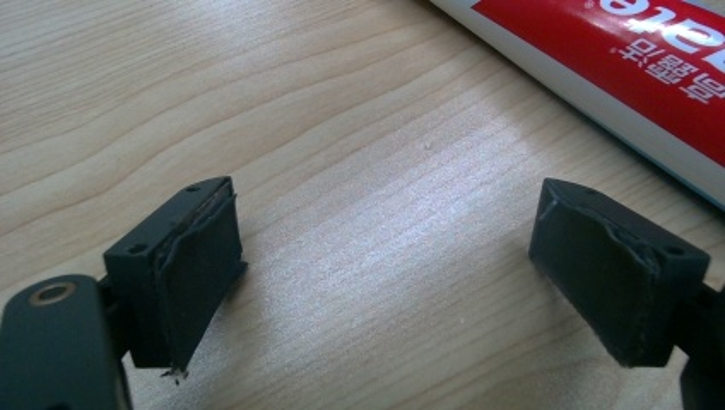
Prompt: Depth ordering question: the point at x=546, y=87 in front of the point at x=414, y=281 relative to the camera? True or false?
Response: False.

Prompt: How far apart, point to point, are the tube near x=624, y=58 and the point at x=226, y=386? Round it.
Response: 14 centimetres.

Prompt: how far between the point at x=101, y=212 and the point at x=414, y=281
Round it.
Response: 9 centimetres.

Prompt: Range to the tube near x=624, y=58? Round it.
Response: 10 centimetres.

Prompt: From where this photo was taken, how far away is the point at x=701, y=234? Round it.
Response: 11 centimetres.

Prompt: How far back from the lens is the point at x=55, y=197? Round it.
Response: 11 centimetres.

Prompt: Judging from the image, how far is the point at x=546, y=87 from the point at x=513, y=323? Round it.
Response: 8 centimetres.

Prompt: Report the depth value at the point at x=101, y=212. Round it.
Response: 11 centimetres.

